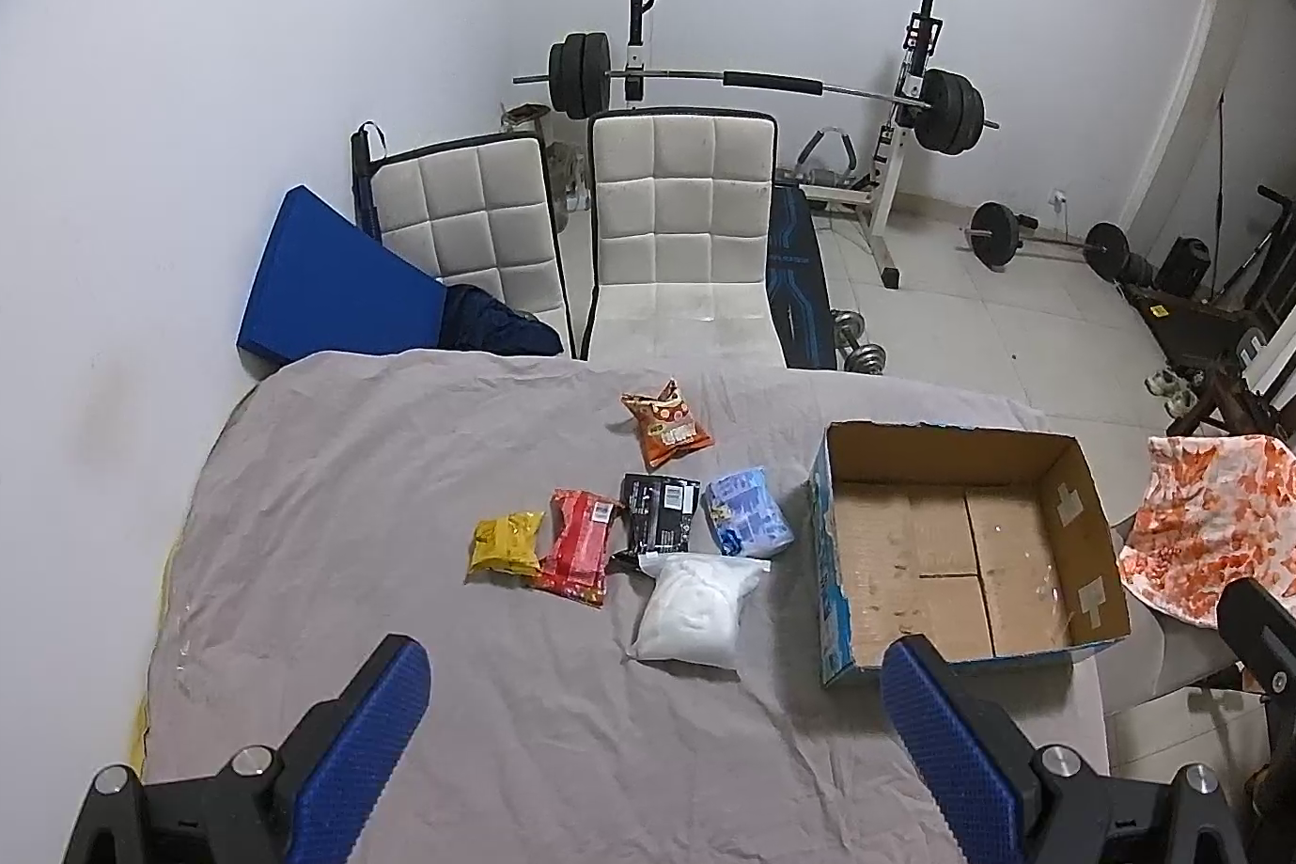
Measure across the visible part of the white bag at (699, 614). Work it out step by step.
Physical size: about 10.3 cm
Endpoints: (694, 663), (706, 556)
Size in pixels = sqrt((706 - 694)^2 + (663 - 556)^2) = 108 px
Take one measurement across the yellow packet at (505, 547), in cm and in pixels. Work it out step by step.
Physical size: about 5.9 cm
Endpoints: (503, 572), (509, 514)
Size in pixels = sqrt((509 - 503)^2 + (572 - 514)^2) = 58 px
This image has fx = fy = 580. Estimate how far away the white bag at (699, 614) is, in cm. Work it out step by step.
Distance = focal length * physical size / size in pixels = 580 * 10.3 / 108 = 55.3 cm
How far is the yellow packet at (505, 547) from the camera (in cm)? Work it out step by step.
Distance = focal length * physical size / size in pixels = 580 * 5.9 / 58 = 59.0 cm
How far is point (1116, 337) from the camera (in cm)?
189.1
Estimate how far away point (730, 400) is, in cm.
69.6
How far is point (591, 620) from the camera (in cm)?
55.2
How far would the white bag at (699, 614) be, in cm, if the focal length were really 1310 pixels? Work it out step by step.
Distance = focal length * physical size / size in pixels = 1310 * 10.3 / 108 = 124.9 cm
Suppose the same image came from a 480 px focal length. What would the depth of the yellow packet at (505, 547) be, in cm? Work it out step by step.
Distance = focal length * physical size / size in pixels = 480 * 5.9 / 58 = 48.8 cm
